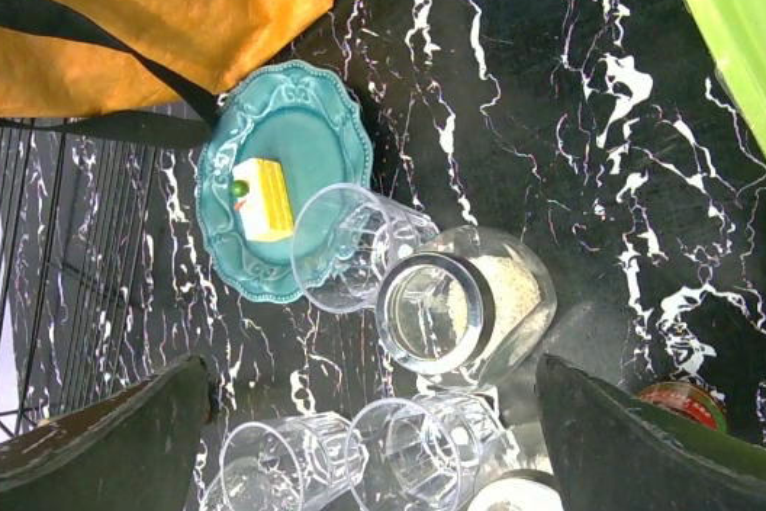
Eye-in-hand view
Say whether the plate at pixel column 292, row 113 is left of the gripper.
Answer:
yep
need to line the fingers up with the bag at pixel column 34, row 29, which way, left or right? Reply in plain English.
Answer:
The bag at pixel column 34, row 29 is positioned to the gripper's left.
